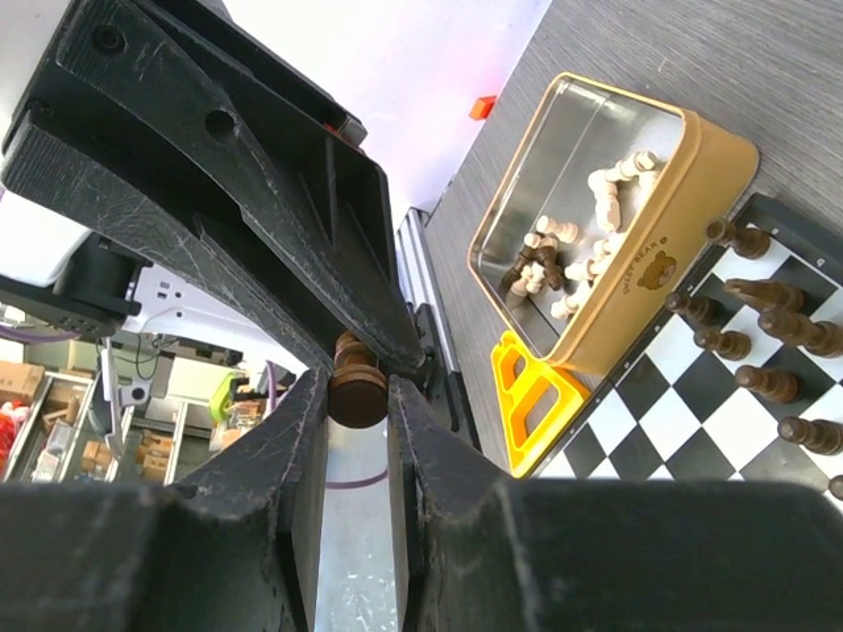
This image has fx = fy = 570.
Operator: If the dark pawn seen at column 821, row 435 were removed, would the number of items to the left of the gripper, from the camera's view, go down?
Robot: No
Operator: Is the statement 'the dark pawn is to the right of the gripper, as the camera sees it' false or true?
Robot: True
